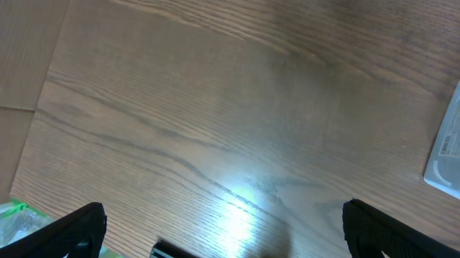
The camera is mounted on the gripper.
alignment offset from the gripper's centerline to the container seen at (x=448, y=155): 0.31 metres right and 0.11 metres down
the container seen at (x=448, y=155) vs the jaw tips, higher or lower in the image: higher
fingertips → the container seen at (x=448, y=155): 0.40 metres
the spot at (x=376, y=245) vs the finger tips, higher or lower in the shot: lower
